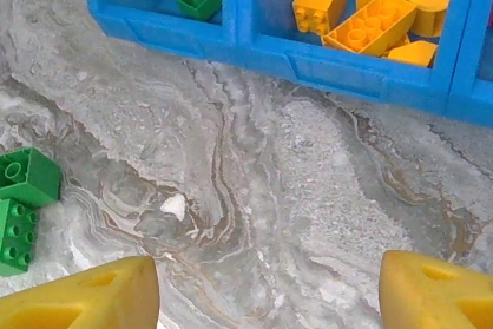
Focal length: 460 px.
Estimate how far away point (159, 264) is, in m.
0.322
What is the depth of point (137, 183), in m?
0.363
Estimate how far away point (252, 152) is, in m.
0.355
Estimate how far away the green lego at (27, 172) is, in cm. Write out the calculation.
Actual span: about 4.2 cm
Endpoints: (22, 202), (33, 148)
Span in the image = sqrt((33 - 22)^2 + (202 - 148)^2) = 55 px
Distance = focal length * actual span / span in the image = 460 * 4.2 / 55 = 35.1 cm
